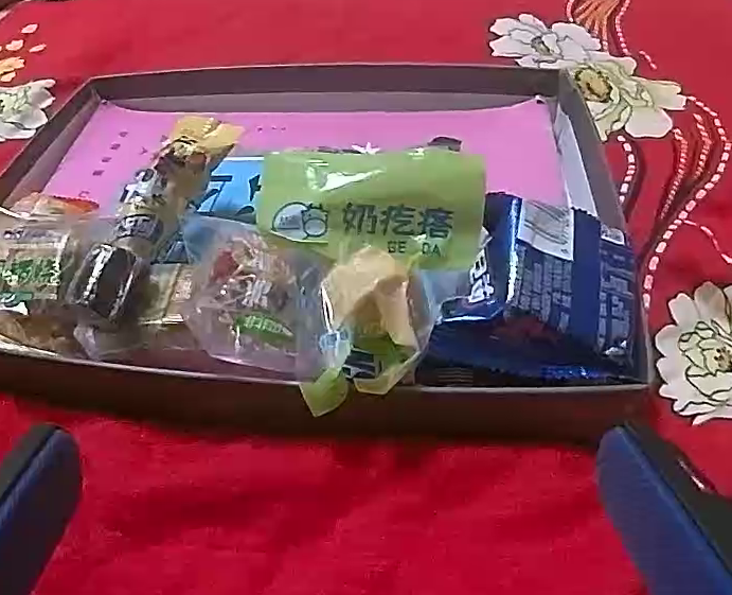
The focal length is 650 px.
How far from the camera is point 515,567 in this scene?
0.184 metres

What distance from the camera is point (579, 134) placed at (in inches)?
12.59

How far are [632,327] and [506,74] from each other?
0.206 m

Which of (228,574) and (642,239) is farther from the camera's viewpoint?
(642,239)

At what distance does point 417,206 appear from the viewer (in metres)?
0.216

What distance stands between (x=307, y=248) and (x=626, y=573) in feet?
0.482

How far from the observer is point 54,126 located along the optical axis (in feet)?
1.144

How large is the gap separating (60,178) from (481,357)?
0.887 feet

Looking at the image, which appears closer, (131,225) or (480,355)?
(480,355)

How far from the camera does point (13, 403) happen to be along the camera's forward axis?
0.230 meters

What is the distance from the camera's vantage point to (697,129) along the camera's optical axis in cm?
34.1

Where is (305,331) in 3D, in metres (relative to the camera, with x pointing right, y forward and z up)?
(-0.019, 0.205, -0.011)

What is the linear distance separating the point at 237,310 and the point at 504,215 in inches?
3.69

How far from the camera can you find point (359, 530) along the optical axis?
0.199 metres

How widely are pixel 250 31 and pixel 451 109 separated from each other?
21.9cm

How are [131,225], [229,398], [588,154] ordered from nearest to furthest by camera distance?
1. [229,398]
2. [131,225]
3. [588,154]

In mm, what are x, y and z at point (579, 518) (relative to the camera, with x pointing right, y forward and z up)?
(67, 190, -70)

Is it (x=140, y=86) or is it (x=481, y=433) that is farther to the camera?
(x=140, y=86)

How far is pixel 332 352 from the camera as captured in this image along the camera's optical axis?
0.199m

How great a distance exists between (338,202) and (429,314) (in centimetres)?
4.9

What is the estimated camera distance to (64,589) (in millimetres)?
185

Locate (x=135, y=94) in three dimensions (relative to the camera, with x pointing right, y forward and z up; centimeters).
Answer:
(-14.9, 38.7, 12.9)

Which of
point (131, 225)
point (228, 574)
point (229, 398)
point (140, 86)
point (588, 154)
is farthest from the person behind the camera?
point (140, 86)
